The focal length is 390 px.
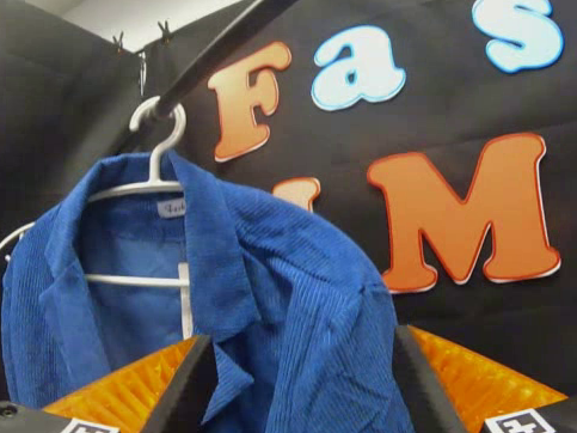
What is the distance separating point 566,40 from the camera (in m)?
0.566

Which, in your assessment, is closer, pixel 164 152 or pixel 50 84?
pixel 164 152

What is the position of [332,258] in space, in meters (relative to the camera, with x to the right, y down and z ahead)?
(0.034, 0.037, 0.290)

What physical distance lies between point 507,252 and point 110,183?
2.087 feet

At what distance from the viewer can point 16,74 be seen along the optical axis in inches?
32.26

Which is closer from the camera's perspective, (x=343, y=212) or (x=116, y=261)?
(x=116, y=261)

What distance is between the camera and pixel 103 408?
9.2 centimetres

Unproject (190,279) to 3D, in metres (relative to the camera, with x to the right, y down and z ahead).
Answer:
(-0.076, 0.057, 0.290)

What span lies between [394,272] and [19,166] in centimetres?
97.3

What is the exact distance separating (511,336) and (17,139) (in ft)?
4.159

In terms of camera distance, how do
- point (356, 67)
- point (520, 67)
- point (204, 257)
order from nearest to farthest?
point (204, 257) → point (520, 67) → point (356, 67)

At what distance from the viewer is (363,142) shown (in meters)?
0.784

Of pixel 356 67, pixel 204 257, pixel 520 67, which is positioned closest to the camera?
pixel 204 257

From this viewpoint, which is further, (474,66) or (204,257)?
(474,66)

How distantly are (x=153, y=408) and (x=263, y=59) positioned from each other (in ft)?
3.367

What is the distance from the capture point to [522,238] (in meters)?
0.598

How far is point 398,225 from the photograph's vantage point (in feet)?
2.377

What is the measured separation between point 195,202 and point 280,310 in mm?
120

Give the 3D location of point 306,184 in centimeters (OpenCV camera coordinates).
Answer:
(4.0, -7.9, 84.2)

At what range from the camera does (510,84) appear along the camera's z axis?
630 millimetres

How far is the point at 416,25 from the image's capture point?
2.463ft

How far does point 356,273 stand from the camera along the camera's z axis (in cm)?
27.9

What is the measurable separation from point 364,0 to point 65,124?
928mm
